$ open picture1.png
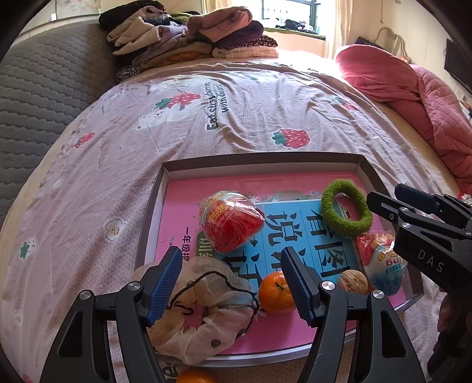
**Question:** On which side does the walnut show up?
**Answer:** right

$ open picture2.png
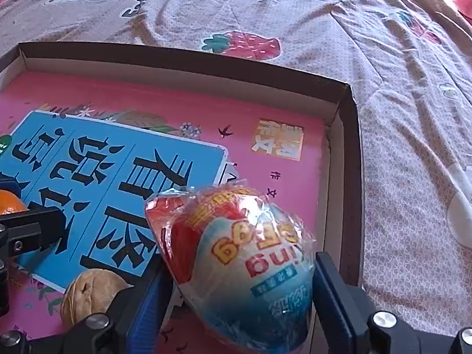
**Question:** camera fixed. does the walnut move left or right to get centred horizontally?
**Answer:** right

